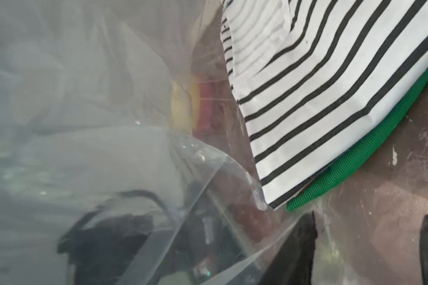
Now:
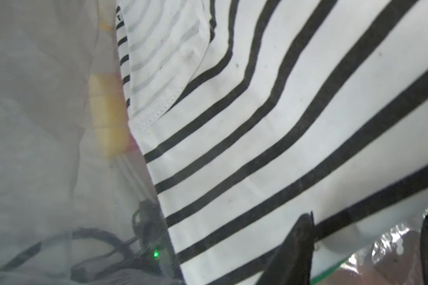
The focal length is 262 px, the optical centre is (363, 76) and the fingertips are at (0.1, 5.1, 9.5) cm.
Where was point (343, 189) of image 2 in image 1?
[363, 95]
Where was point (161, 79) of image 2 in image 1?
[255, 55]
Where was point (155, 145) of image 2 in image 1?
[247, 93]
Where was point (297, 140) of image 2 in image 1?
[340, 76]
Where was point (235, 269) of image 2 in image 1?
[295, 155]
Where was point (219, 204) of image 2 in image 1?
[286, 122]
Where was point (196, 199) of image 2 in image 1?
[271, 123]
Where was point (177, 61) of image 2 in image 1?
[268, 43]
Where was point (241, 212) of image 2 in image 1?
[301, 122]
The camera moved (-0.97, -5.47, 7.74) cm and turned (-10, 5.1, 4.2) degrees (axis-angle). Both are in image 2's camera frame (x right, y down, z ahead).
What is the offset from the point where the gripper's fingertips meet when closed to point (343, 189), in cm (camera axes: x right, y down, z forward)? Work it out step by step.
Match in image 1: (363, 95)
Lens distortion: small
Without the rotation = (363, 95) rotated by (10, -5.1, -4.2) degrees = (339, 50)
Shift in y = 50 - 189 = -139 px
Pixels from centre = 50 - 76 = -26 px
Depth = (focal length * move down - pixels from centre * move ahead) / shift = (262 * (-5.47) - (-26) * 7.74) / (-139) = (-1433.14 - (-201.24)) / (-139) = -1231.9 / (-139) = 8.9 cm
Right of the camera ≈ -0.7 cm
Down from the camera ≈ 3.6 cm
Offset = (right, down, depth) - fingertips = (-0.7, 3.6, 8.9) - (0.1, 5.1, 9.5) = (-0.8, -1.5, -0.6) cm
If I closed now, would that point be between the fingertips? maybe
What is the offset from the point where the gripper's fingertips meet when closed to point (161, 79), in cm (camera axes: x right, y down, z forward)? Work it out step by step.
Match in image 1: (255, 55)
Lens distortion: small
Without the rotation = (255, 55) rotated by (10, -5.1, -4.2) degrees = (220, 15)
Shift in y = 15 - 79 = -64 px
Pixels from centre = 15 - 76 = -61 px
Depth = (focal length * move down - pixels from centre * move ahead) / shift = (262 * (-5.47) - (-61) * 7.74) / (-64) = (-1433.14 - (-472.14)) / (-64) = -961 / (-64) = 15.0 cm
Right of the camera = (x - centre x) * depth / focal length = (161 - 363) * 15.0 / 262 = -11.6 cm
Down from the camera = (y - centre y) * depth / focal length = (79 - 76) * 15.0 / 262 = 0.2 cm
Offset = (right, down, depth) - fingertips = (-11.6, 0.2, 15.0) - (0.1, 5.1, 9.5) = (-11.7, -4.9, 5.5) cm
If I closed now, would that point be between the fingertips? no
